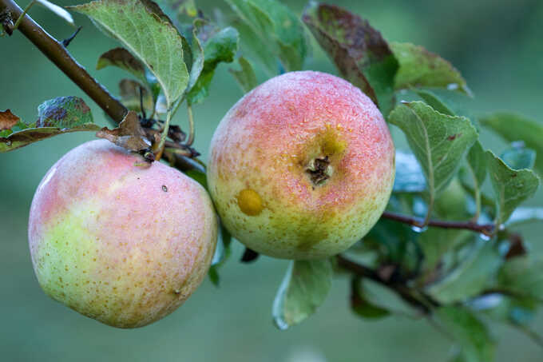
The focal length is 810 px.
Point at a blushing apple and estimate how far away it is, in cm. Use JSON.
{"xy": [302, 167], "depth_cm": 31.3}
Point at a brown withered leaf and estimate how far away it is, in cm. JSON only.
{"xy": [127, 134], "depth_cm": 31.3}
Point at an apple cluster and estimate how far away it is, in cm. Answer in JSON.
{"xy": [255, 189], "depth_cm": 31.2}
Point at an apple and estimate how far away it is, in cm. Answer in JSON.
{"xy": [120, 236], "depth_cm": 30.2}
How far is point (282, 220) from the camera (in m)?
0.31
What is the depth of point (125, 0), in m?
0.31
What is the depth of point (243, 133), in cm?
31.7
